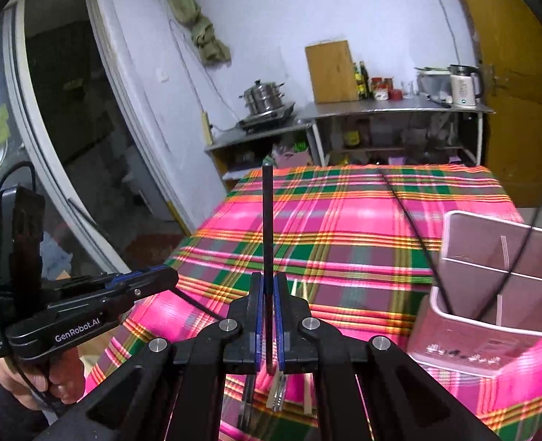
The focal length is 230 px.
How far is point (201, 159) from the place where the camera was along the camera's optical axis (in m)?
1.424

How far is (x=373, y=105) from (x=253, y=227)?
1078 millimetres

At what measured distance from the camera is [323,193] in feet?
1.677

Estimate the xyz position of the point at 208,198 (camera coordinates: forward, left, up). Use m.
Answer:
(1.539, 0.438, 0.152)

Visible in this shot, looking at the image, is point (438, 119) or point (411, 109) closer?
point (411, 109)

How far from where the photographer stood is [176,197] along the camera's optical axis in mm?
1362

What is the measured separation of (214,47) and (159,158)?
96.6cm

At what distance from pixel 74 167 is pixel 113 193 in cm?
69.5

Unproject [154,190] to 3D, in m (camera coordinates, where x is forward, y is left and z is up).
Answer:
(1.809, 1.029, 0.266)

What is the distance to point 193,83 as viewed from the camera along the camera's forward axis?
126.2 cm

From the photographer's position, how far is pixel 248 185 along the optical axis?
0.680 meters

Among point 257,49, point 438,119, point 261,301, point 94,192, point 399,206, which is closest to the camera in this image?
point 261,301

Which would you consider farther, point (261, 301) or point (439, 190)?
point (439, 190)

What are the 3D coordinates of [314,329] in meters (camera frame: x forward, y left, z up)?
(0.075, -0.016, -0.040)

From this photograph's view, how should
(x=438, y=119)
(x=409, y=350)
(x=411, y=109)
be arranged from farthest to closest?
(x=438, y=119)
(x=411, y=109)
(x=409, y=350)

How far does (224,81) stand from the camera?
1551mm

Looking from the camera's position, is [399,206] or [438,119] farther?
[438,119]

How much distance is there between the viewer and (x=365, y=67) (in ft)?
3.801

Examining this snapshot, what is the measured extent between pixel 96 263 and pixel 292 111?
4.975 feet

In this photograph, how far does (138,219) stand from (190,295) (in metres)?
2.653

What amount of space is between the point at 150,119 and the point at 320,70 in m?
1.131

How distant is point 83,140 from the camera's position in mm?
2060

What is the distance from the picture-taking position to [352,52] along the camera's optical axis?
1.127 m
